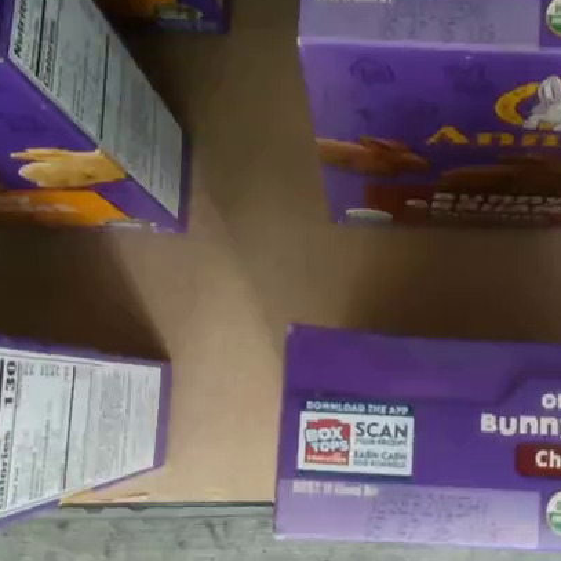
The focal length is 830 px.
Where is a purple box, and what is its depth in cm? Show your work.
Position in the image: (429, 441)
Edge pixels: (548, 549), (559, 347)
Apparent size = √((559 - 548)² + (549 - 347)²) = 202 px
Physical size ≈ 4.3 cm
Depth = focal length · physical size / apparent size = 830 · 4.3 / 202 = 17.7 cm
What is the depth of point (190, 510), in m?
0.438
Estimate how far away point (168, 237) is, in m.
0.387
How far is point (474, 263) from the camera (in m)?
0.391
